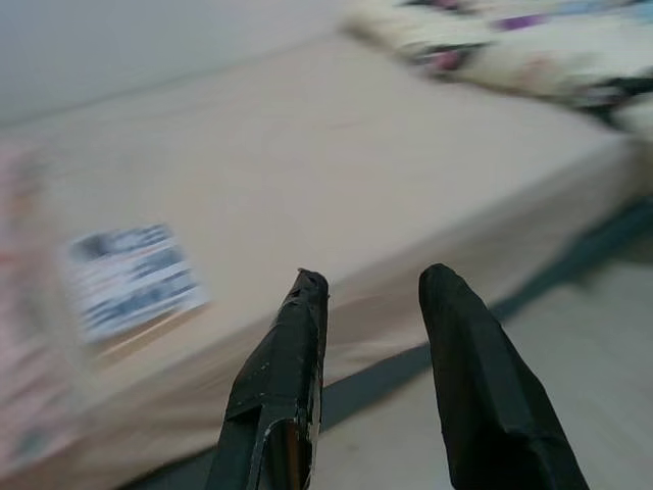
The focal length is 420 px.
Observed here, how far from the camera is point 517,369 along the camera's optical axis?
6.9 centimetres

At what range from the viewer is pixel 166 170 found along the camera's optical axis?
0.809 m

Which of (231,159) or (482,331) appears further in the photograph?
(231,159)

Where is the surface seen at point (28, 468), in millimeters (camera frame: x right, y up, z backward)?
(-307, -224, -425)

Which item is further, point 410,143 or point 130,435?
point 410,143

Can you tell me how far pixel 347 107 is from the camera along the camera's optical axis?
91.8 centimetres

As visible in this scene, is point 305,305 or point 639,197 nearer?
point 305,305

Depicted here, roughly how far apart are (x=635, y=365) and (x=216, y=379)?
2.904ft

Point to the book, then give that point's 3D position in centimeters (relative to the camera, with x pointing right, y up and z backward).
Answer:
[131,279], at (-27.9, -4.5, -58.5)

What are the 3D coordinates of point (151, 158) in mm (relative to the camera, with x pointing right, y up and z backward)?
(-360, 179, -838)

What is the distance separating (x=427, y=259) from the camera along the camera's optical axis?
63.3cm

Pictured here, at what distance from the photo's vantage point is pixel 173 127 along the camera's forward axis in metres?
0.916

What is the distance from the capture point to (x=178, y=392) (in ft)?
1.717

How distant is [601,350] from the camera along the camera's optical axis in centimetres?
92.7

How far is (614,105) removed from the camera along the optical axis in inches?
31.76

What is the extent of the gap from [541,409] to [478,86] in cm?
99.0

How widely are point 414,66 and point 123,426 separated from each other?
0.951 m

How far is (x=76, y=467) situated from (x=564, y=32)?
3.682 ft
